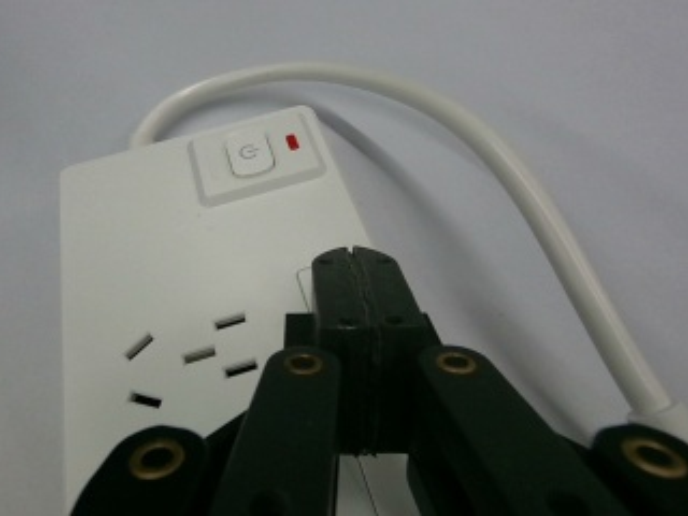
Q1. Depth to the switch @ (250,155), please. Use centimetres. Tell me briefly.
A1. From the lens, the switch @ (250,155) is about 14.0 cm away.

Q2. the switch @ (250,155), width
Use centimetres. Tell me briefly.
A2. The switch @ (250,155) has a width of 1.3 cm.

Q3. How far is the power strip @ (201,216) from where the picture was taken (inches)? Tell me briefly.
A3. The distance between the lens and the power strip @ (201,216) is 5.3 in.

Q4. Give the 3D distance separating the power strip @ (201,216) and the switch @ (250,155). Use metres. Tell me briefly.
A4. Measured point to point, the power strip @ (201,216) and the switch @ (250,155) are 0.024 m apart.

